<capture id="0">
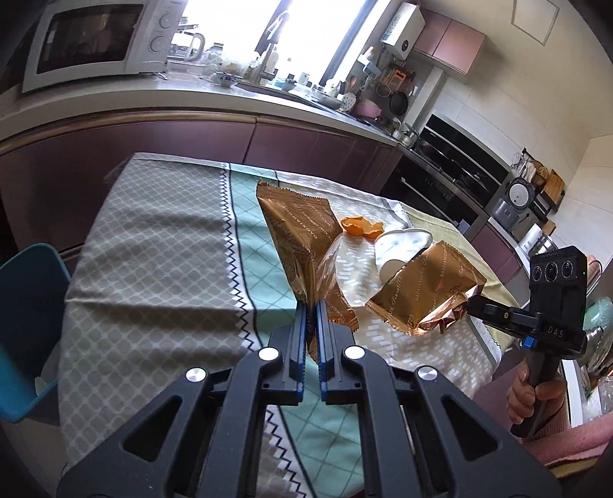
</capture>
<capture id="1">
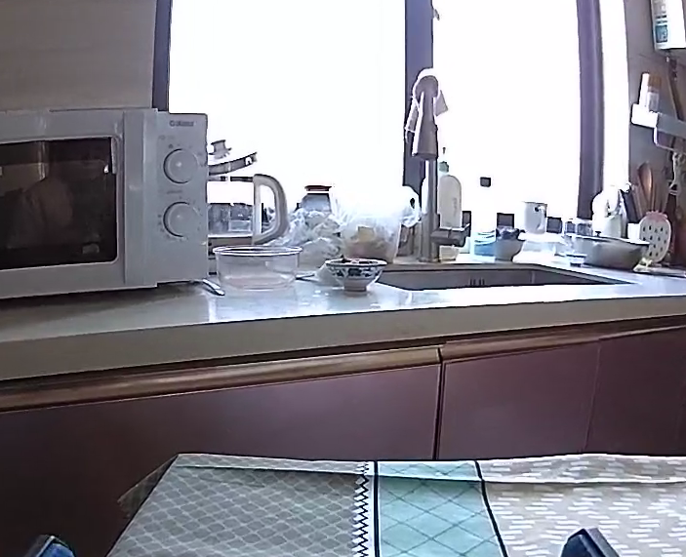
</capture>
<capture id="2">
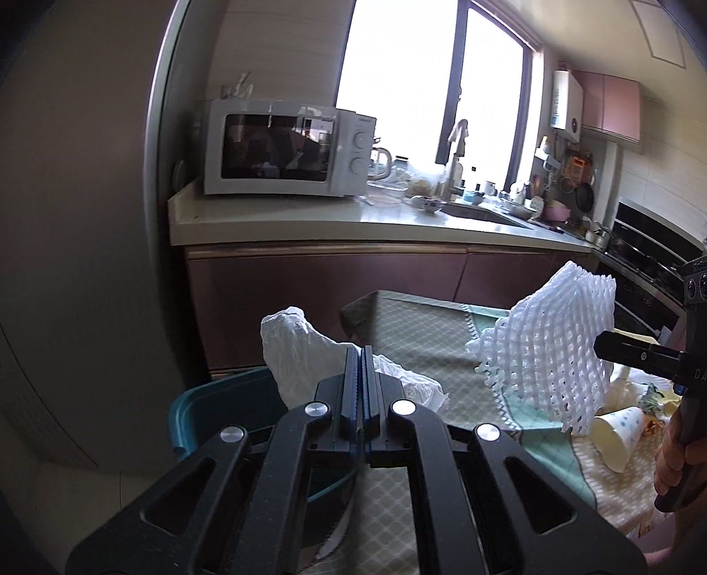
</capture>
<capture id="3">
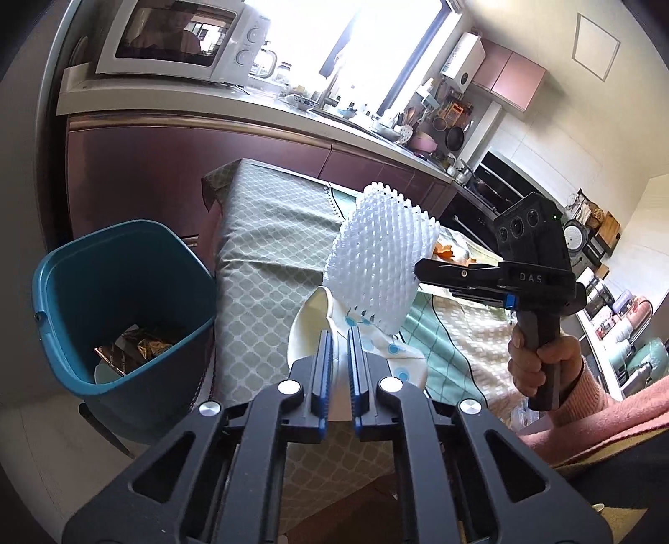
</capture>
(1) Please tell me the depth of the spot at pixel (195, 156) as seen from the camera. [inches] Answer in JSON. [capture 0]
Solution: {"answer_in": 20.9}
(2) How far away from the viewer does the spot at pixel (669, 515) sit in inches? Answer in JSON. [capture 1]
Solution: {"answer_in": 15.4}
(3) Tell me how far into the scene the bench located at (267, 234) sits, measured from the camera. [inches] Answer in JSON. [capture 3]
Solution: {"answer_in": 10.5}
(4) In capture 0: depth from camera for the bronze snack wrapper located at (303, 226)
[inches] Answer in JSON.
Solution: {"answer_in": 5.0}
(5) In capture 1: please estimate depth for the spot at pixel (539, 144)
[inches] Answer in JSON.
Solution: {"answer_in": 71.0}
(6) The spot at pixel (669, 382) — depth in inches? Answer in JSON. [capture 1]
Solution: {"answer_in": 42.9}
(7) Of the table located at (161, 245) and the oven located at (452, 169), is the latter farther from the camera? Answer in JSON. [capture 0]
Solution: {"answer": true}
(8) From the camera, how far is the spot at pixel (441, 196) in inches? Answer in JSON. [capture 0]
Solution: {"answer_in": 62.4}
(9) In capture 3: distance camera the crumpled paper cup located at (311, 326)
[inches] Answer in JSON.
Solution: {"answer_in": 5.6}
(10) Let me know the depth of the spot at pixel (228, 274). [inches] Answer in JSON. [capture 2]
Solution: {"answer_in": 19.8}
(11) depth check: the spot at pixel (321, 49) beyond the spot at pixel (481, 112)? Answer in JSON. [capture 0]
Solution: {"answer": false}
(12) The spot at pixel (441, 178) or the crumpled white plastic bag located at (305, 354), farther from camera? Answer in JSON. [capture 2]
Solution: {"answer": "spot at pixel (441, 178)"}
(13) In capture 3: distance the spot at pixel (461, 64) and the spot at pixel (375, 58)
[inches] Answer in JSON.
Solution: {"answer_in": 30.1}
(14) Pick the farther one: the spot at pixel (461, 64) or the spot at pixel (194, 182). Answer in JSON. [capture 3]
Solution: {"answer": "spot at pixel (461, 64)"}
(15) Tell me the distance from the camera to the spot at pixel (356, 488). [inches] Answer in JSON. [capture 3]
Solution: {"answer_in": 4.9}
